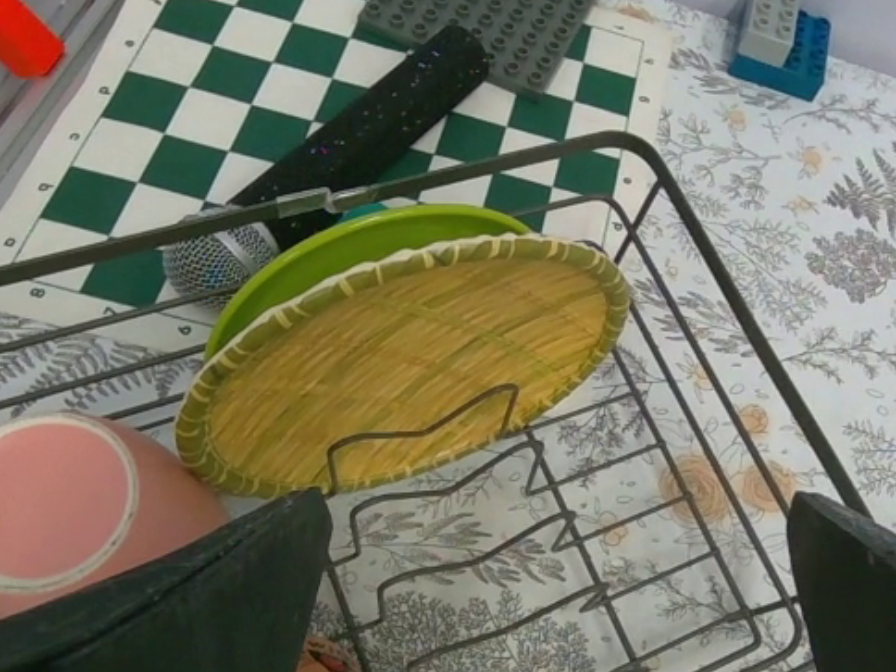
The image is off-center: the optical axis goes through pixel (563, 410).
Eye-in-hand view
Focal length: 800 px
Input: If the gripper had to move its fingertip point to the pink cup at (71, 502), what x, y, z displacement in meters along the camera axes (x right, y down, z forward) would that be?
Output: (-0.148, 0.009, 0.091)
